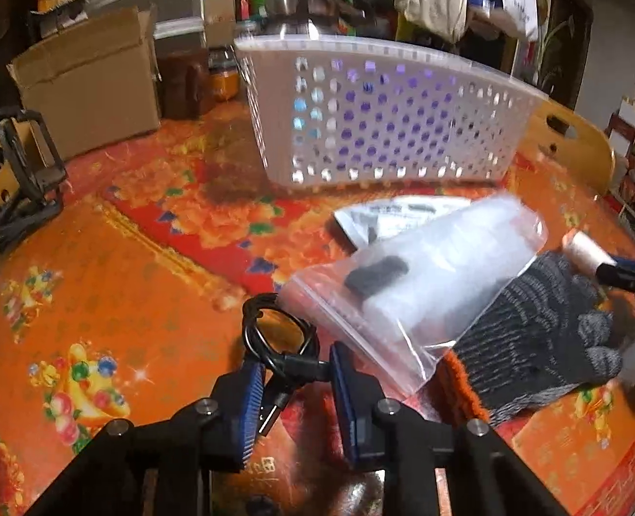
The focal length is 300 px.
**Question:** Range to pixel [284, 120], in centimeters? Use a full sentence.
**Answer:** Seen from the camera, pixel [284, 120] lies at a depth of 19.1 cm.

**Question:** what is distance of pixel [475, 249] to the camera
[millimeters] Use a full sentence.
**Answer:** Pixel [475, 249] is at a depth of 178 mm.

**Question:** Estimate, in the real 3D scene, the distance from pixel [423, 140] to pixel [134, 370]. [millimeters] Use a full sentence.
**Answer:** The direct distance between pixel [423, 140] and pixel [134, 370] works out to 262 mm.

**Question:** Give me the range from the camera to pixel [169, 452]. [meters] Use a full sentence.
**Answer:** Along the camera's viewing axis, pixel [169, 452] is 0.052 m out.

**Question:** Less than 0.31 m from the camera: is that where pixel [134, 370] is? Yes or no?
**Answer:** yes

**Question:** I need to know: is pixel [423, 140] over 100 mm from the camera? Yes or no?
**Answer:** yes

